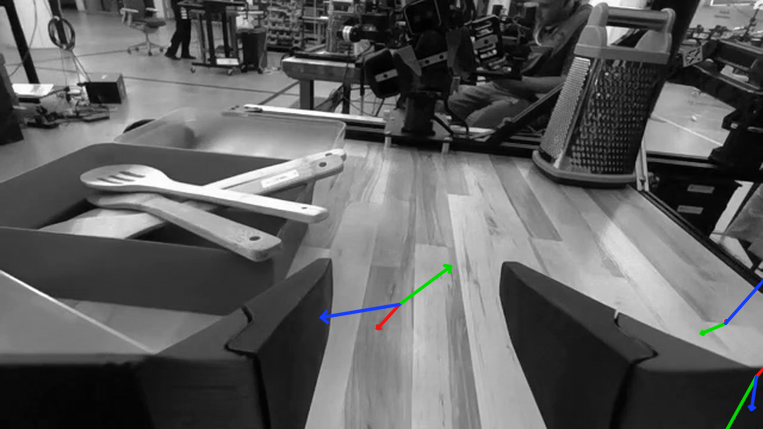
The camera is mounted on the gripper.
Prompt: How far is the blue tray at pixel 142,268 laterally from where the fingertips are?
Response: Something like 197 millimetres left.

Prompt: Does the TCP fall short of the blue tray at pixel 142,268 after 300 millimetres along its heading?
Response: No

